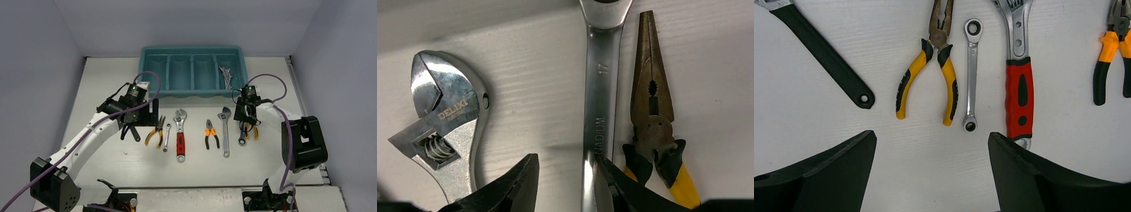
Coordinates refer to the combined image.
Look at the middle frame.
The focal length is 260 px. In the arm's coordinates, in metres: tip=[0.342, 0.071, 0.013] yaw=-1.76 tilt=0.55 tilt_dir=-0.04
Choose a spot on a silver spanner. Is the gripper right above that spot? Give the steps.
Silver spanner: pixel (600, 97)
Where the gripper would land: (566, 151)
Error right in the picture ~ 0.019 m
Error up in the picture ~ 0.035 m
Picture right, in the arm's axes = (cos(yaw), sin(yaw)) = (cos(-1.76), sin(-1.76)) = (-0.188, -0.982)
Picture up, in the arm's axes = (-sin(yaw), cos(yaw)) = (0.982, -0.188)
Move = error right * picture right + error up * picture up = 0.019 * (-0.188, -0.982) + 0.035 * (0.982, -0.188) = (0.031, -0.025) m
Target = tip + move = (0.342, 0.071) + (0.031, -0.025) = (0.373, 0.046) m
Length of the move = sqrt(0.031**2 + (-0.025)**2) = 0.040 m
Lined up (within 0.02 m)? 0.040 >= 0.02, so no
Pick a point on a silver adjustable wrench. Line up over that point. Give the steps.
Silver adjustable wrench: pixel (443, 131)
Where the gripper would land: (566, 151)
Error right in the picture ~ -0.069 m
Error up in the picture ~ 0.016 m
Picture right, in the arm's axes = (cos(yaw), sin(yaw)) = (cos(-1.76), sin(-1.76)) = (-0.188, -0.982)
Picture up, in the arm's axes = (-sin(yaw), cos(yaw)) = (0.982, -0.188)
Move = error right * picture right + error up * picture up = -0.069 * (-0.188, -0.982) + 0.016 * (0.982, -0.188) = (0.029, 0.065) m
Target = tip + move = (0.342, 0.071) + (0.029, 0.065) = (0.371, 0.136) m
Length of the move = sqrt(0.029**2 + 0.065**2) = 0.071 m
Lined up before the move (within 0.02 m)? 0.071 >= 0.02, so no
